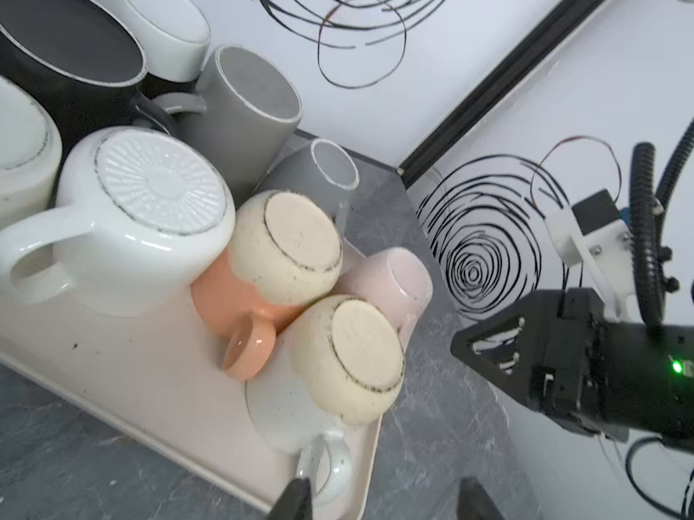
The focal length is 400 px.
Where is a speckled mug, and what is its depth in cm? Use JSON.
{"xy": [342, 377], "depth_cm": 25.2}
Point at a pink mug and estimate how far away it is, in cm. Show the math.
Location: (392, 286)
Edges: (361, 260), (423, 313)
Size in the image = √((423 − 361)² + (313 − 260)²) = 82 px
Physical size ≈ 6.6 cm
Distance = focal length × physical size ÷ size in the image = 400 × 6.6 ÷ 82 = 32.2 cm
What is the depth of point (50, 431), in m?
0.22
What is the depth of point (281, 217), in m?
0.28
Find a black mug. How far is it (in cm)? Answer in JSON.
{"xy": [61, 35], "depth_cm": 23.3}
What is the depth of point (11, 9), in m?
0.22
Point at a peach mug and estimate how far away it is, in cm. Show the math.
Location: (281, 252)
Edges: (212, 331), (320, 208)
Size in the image = √((320 − 212)² + (331 − 208)²) = 164 px
Physical size ≈ 11.8 cm
Distance = focal length × physical size ÷ size in the image = 400 × 11.8 ÷ 164 = 28.8 cm
